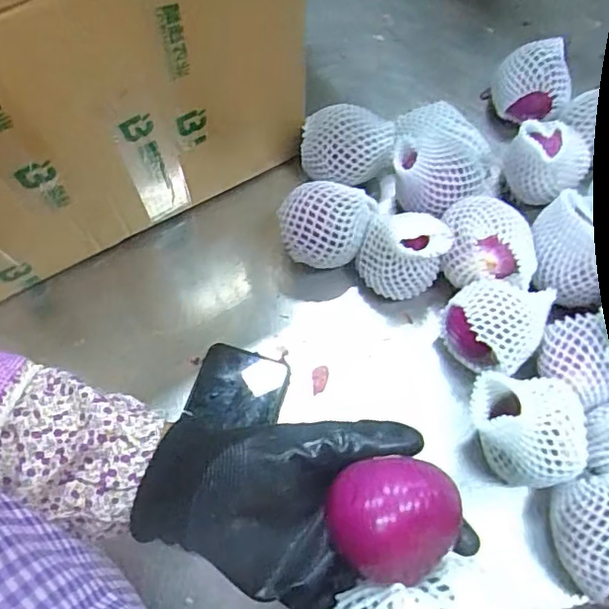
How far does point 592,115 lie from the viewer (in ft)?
1.88

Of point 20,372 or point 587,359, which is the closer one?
point 20,372

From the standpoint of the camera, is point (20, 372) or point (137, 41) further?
point (137, 41)

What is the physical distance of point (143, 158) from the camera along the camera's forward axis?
0.48 m

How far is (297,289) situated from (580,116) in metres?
0.34

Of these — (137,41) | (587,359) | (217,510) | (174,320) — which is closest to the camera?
(217,510)

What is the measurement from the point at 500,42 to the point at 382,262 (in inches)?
13.95

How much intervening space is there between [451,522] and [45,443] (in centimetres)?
21.0

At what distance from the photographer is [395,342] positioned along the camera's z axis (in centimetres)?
53.0

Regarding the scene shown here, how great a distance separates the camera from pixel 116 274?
0.57m

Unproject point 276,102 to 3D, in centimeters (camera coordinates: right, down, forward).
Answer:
(-2.7, -19.5, 54.5)

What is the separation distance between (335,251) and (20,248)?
27.7 cm

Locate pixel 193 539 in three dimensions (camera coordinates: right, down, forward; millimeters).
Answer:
(-59, 124, 298)

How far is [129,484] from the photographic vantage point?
29.8 centimetres

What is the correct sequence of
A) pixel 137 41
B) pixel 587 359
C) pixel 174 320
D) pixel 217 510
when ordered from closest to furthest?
pixel 217 510
pixel 137 41
pixel 587 359
pixel 174 320

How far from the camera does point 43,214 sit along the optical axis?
470mm

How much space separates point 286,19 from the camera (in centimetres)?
46.1

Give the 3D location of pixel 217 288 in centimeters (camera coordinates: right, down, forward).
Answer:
(-8.7, -1.6, 55.9)

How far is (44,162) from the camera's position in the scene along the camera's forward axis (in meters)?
0.42

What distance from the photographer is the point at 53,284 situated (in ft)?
1.85

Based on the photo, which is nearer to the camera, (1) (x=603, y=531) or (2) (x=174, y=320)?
(1) (x=603, y=531)

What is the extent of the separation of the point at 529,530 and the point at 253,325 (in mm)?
294

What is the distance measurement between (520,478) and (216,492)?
257mm
